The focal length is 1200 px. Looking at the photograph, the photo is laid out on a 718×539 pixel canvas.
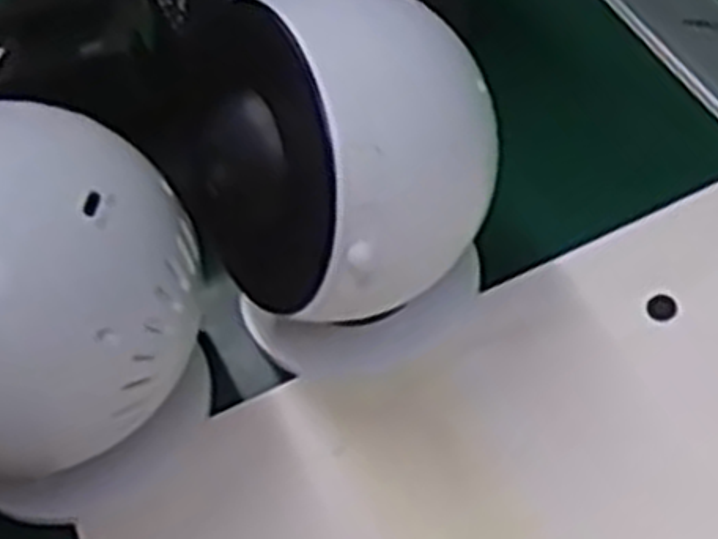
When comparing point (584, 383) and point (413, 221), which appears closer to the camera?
point (413, 221)

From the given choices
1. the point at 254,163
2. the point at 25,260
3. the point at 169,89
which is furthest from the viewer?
the point at 169,89

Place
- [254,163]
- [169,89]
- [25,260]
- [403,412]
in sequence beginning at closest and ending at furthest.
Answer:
[25,260] < [254,163] < [403,412] < [169,89]

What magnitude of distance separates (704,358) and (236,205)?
0.161 m

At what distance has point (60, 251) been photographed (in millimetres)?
325

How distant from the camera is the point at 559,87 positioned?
46.7cm

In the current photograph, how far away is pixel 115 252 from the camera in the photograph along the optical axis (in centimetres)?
33.3

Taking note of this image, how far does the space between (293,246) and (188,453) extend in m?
0.090

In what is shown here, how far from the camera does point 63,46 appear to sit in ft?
1.591

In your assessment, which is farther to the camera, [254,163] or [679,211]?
[679,211]

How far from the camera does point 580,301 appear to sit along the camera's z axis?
411 millimetres

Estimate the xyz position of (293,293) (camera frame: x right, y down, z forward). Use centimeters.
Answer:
(-2.0, 0.7, 36.7)

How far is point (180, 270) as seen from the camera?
0.354 meters

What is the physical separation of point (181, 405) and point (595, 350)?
141 millimetres

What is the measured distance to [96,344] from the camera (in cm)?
33.0

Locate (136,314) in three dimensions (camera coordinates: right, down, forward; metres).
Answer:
(-0.061, 0.012, 0.335)

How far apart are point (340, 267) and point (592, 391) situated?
0.101 m

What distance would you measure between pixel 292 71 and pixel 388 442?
0.125m

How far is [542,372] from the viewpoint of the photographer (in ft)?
1.304

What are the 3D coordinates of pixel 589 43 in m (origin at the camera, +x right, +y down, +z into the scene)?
(0.092, -0.090, 0.472)

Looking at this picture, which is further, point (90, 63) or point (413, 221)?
point (90, 63)

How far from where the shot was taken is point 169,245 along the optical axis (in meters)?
0.350

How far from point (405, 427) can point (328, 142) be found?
109mm
